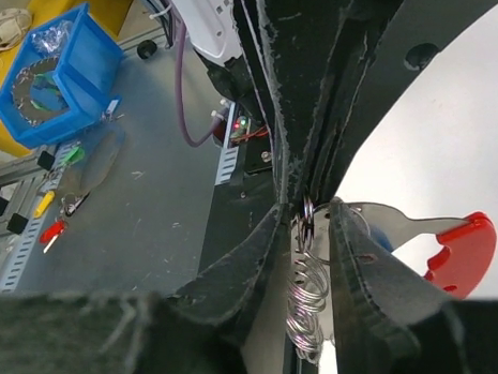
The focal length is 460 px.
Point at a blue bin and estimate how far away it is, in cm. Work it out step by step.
Location: (90, 59)
Endpoints: (1, 118), (115, 42)
Span in the image = sqrt((115 - 1)^2 + (118 - 42)^2) = 137 px
Real span: about 24.2 cm
Distance = focal length * real span / span in the image = 460 * 24.2 / 137 = 81.3 cm
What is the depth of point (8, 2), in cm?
268.5
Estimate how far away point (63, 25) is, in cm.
85.6
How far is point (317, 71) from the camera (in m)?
0.110
